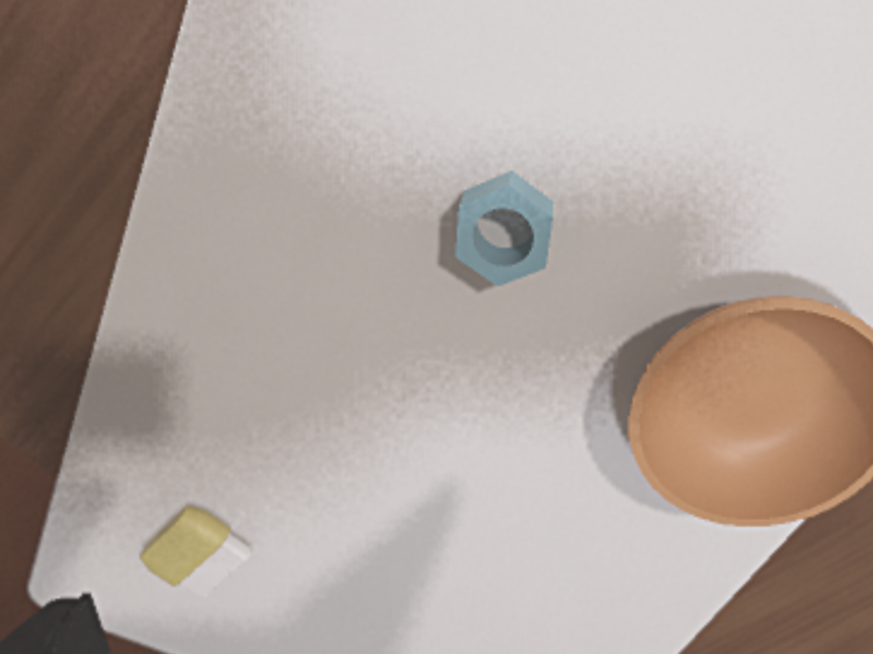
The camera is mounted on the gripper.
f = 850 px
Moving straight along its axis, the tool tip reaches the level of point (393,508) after 16.8cm.
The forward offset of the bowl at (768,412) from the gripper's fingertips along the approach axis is 15.8cm.
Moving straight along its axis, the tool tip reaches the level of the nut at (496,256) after 15.7cm.
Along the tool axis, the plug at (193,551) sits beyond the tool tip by 16.0cm.
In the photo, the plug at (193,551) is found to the left of the gripper.
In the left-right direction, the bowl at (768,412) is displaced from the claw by 7.7cm to the right.
